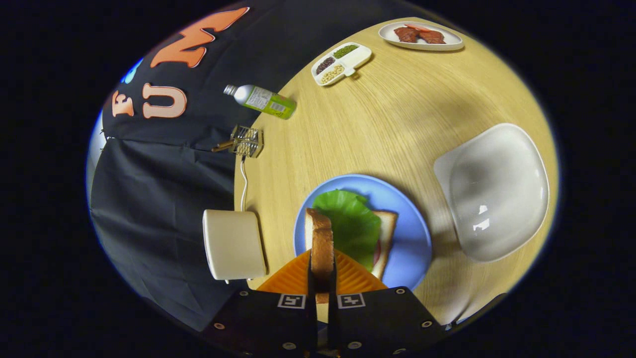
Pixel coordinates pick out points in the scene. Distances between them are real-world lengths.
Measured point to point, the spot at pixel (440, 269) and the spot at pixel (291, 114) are 0.46 meters apart.
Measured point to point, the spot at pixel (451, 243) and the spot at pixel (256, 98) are 0.46 meters apart.
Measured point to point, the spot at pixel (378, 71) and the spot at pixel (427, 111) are 0.14 meters apart.
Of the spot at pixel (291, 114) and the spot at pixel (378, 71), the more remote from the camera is the spot at pixel (291, 114).
